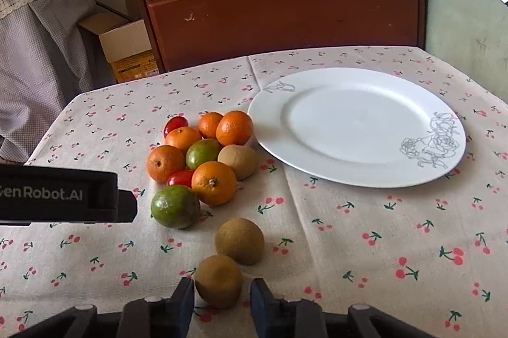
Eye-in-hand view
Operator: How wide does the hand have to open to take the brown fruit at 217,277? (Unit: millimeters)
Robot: 25 mm
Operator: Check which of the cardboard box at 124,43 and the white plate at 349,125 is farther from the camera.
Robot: the cardboard box
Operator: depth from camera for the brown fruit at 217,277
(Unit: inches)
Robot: 6.1 in
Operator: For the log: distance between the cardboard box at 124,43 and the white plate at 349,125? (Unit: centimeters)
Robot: 49.6 cm
